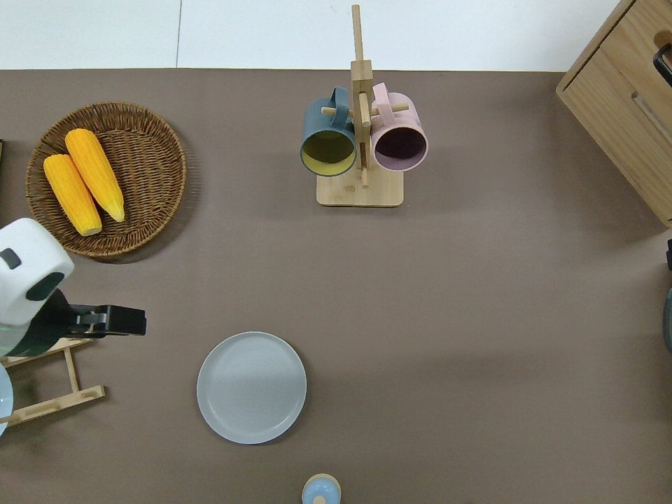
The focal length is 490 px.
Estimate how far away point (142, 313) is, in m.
0.545
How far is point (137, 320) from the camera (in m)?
0.540
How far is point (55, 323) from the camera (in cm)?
46.5
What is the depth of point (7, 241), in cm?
41.7
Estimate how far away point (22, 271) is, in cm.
40.7
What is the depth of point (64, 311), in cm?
47.7
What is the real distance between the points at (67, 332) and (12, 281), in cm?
12.1
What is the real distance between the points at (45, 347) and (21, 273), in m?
0.098
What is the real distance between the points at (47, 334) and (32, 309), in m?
0.051
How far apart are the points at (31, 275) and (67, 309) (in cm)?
8.5
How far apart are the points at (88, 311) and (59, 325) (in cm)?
3.7
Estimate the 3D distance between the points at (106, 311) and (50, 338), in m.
0.052
